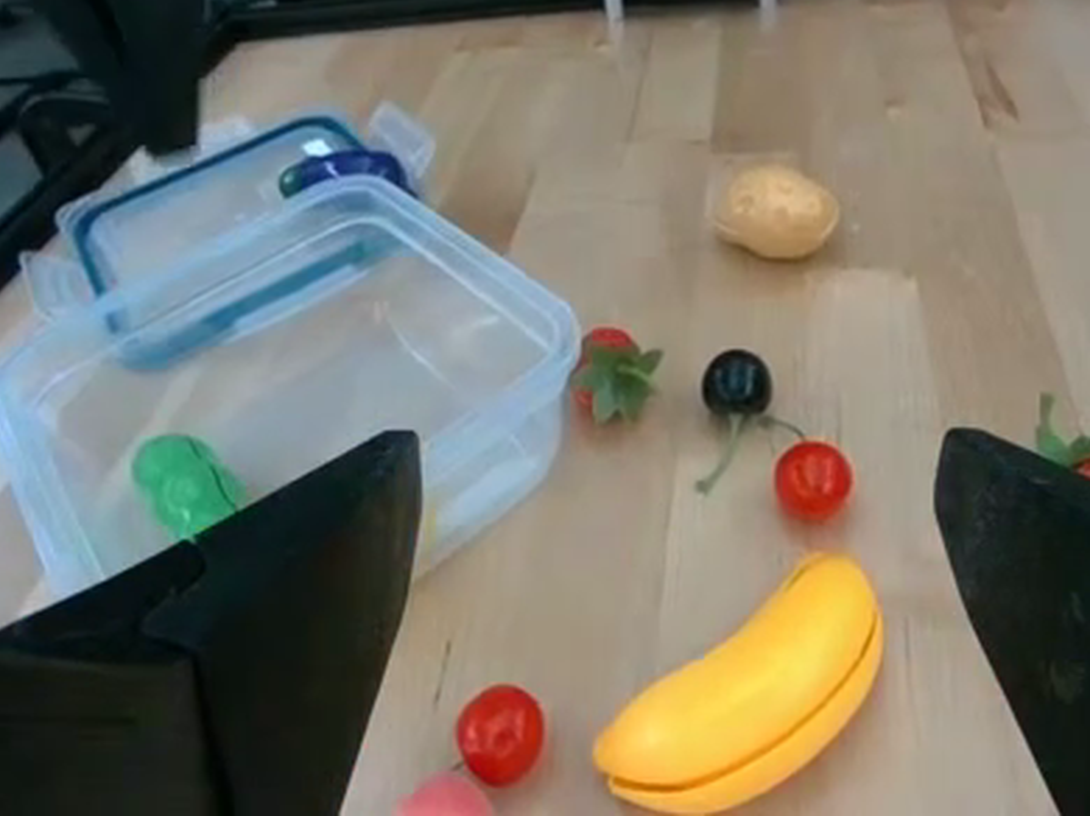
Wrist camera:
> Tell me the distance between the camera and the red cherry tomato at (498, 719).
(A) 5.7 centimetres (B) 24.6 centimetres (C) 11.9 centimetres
(B)
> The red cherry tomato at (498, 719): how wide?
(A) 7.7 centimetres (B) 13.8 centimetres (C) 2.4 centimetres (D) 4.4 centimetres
(C)
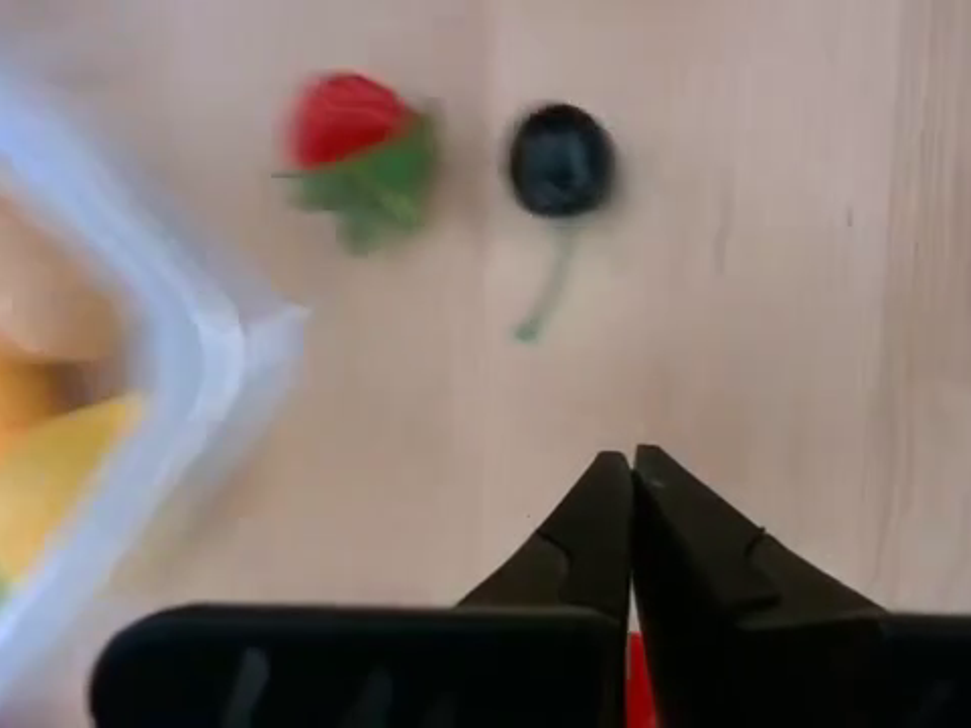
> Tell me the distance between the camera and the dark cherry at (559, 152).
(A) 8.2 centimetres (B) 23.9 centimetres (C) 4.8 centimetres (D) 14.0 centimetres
(D)
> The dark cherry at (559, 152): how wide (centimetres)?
2.3 centimetres
